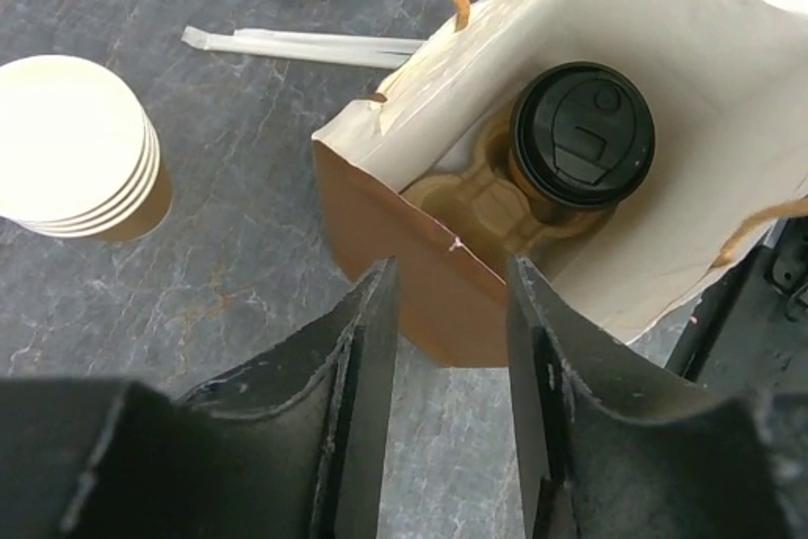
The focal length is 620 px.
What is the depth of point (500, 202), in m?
0.42
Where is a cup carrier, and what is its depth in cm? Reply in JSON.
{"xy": [472, 201], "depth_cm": 42.2}
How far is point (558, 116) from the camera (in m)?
0.35
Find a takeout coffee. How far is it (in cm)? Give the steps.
Position in the image: (581, 135)
Edges: (583, 63), (583, 212)
Size in the image = 212 - 63 = 149 px
Physical size: about 8.8 cm
Depth = focal length * physical size / size in the image = 620 * 8.8 / 149 = 36.6 cm
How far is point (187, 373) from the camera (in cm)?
40.8
